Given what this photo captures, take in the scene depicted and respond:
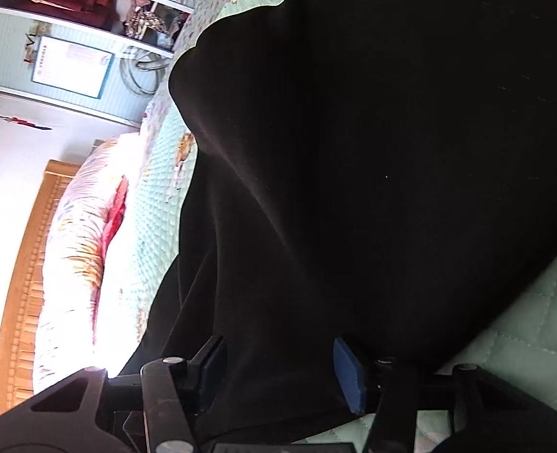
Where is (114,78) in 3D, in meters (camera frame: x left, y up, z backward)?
(1.218, 1.123, -2.354)

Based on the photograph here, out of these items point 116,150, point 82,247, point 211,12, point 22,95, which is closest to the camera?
point 211,12

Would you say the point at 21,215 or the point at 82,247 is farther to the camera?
the point at 21,215

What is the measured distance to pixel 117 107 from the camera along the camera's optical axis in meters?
2.552

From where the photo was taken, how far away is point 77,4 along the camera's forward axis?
1.868 meters

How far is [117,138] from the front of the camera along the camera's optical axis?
1771 millimetres

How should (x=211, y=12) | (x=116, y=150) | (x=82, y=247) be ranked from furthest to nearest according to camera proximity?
(x=116, y=150)
(x=82, y=247)
(x=211, y=12)

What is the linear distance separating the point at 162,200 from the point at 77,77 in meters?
2.386

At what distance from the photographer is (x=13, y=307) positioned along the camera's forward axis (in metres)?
1.363

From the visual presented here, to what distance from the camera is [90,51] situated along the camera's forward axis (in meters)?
2.127

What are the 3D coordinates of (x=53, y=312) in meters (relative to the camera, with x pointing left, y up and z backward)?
(0.852, -0.302, -1.146)

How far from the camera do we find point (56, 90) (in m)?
2.285

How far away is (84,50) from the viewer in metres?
2.106

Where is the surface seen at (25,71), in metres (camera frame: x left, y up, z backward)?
(1.912, 1.233, -2.079)

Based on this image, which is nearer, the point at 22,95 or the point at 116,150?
the point at 116,150

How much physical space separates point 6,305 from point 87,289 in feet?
1.953

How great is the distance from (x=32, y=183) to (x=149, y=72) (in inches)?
45.00

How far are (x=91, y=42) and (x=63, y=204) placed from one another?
142.0 centimetres

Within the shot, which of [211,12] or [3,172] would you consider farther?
[3,172]

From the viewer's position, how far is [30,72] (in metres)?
2.098

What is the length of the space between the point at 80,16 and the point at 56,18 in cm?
18.3

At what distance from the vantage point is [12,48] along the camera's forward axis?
6.237ft

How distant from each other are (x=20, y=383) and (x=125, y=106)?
2.118m
